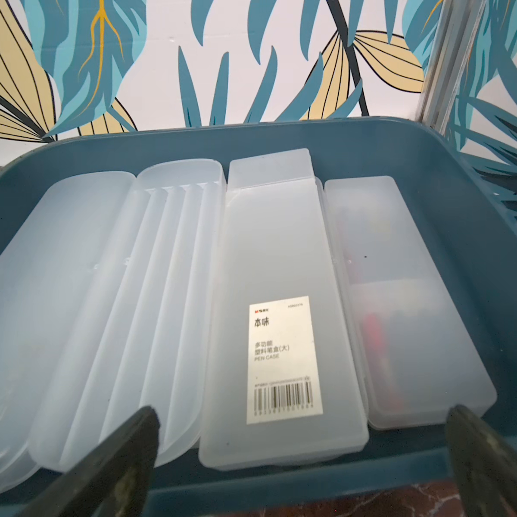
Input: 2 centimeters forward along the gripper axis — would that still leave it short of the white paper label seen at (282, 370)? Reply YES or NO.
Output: YES
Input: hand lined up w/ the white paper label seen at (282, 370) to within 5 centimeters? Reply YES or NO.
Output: YES
